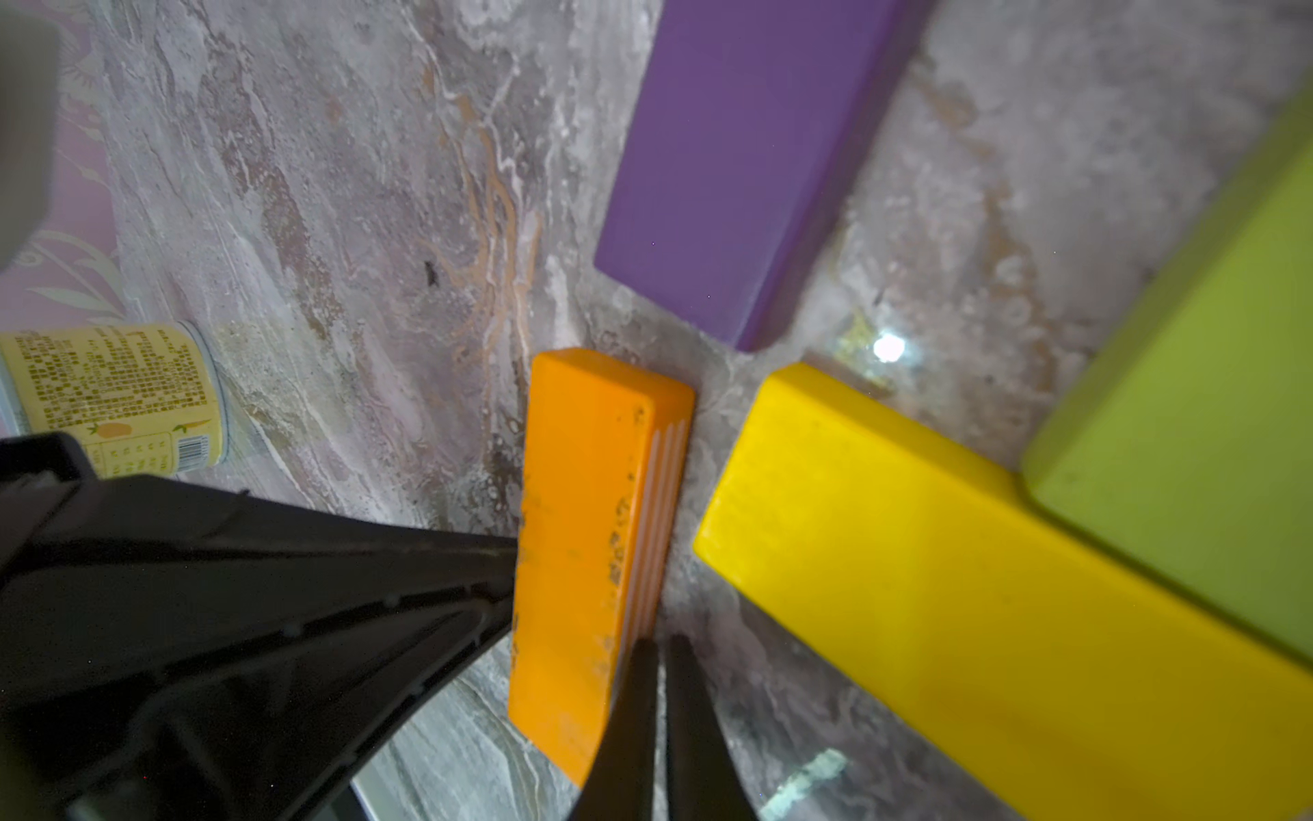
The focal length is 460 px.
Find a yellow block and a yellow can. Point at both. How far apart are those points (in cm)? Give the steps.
Yellow block: at (1110, 708), depth ≈ 4.7 cm
Yellow can: at (120, 386), depth ≈ 20.7 cm
Difference across the image ≈ 29.0 cm
Depth difference = 20.7 - 4.7 = 16.0 cm
Distance = sqrt(difference across the image^2 + depth difference^2) = sqrt(29.0^2 + 16.0^2) = 33.1 cm
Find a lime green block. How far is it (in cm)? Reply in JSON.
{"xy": [1169, 457], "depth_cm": 4.2}
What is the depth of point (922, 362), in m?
0.064
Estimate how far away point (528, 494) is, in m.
0.092
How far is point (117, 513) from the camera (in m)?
0.078
